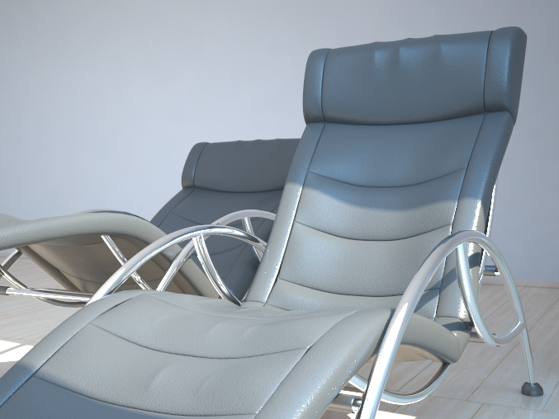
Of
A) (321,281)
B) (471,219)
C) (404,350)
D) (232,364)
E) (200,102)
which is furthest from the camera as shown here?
(200,102)

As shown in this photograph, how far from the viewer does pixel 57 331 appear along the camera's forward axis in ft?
5.08

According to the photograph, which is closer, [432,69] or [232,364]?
[232,364]

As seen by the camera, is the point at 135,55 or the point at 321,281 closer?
the point at 321,281

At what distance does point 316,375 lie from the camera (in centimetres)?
121

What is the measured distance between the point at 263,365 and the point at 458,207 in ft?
3.40

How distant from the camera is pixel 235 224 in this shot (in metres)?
3.21

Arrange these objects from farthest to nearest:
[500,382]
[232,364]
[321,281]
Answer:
[500,382] → [321,281] → [232,364]

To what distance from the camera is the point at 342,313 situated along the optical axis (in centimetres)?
146

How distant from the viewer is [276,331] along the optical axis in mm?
1404

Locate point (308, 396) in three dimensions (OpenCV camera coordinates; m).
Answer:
(0.05, 0.30, 1.17)

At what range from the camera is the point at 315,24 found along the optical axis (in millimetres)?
5235

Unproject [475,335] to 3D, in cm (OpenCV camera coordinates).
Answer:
(59, 38, 220)

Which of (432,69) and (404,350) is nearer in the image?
(404,350)

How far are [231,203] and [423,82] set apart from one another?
1228 mm

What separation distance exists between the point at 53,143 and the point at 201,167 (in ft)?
11.4

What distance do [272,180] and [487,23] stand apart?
2.13 m

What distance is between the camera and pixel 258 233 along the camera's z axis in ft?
9.83

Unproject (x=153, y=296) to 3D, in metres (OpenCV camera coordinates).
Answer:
(-0.30, 0.21, 1.72)

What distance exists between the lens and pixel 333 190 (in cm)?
239

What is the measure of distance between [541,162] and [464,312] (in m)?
2.90

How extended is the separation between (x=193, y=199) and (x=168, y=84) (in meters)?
2.67

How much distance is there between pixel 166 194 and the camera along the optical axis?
19.7ft
